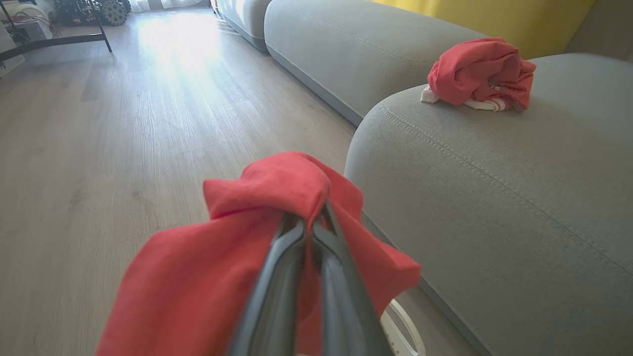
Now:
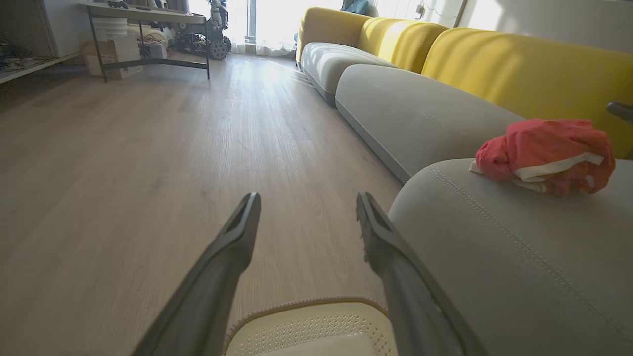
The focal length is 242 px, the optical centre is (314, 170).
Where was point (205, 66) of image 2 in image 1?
[103, 36]
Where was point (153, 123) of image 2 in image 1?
[52, 124]
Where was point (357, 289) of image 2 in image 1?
hidden
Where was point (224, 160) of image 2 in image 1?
[151, 148]
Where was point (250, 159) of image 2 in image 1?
[183, 139]
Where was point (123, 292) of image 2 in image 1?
[70, 338]
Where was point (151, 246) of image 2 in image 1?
[87, 275]
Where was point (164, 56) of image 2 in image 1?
[48, 36]
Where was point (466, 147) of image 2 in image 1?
[413, 72]
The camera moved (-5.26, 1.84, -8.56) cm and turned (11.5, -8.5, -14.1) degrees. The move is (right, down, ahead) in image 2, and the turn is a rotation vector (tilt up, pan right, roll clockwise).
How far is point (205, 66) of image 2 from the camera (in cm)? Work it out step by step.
Same point in image 1: (103, 36)
Lens distortion: too large to triangulate
Depth ~ 204.6 cm
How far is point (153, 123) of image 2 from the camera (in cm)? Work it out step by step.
Same point in image 1: (52, 124)
Lens distortion: too large to triangulate
Depth ~ 125.3 cm
